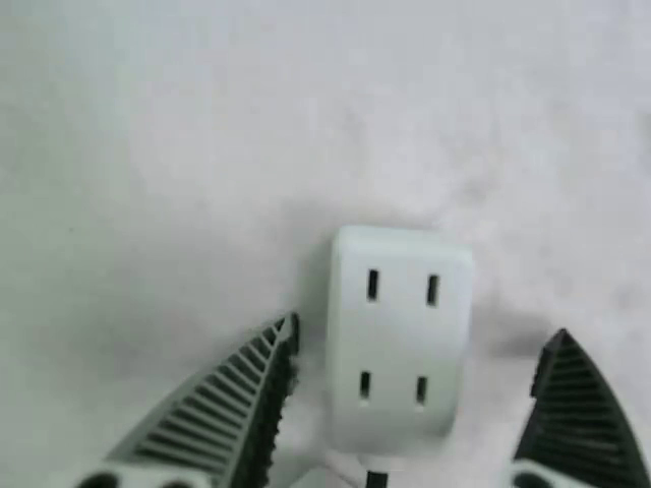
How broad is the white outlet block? 34 mm
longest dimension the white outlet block 60 mm
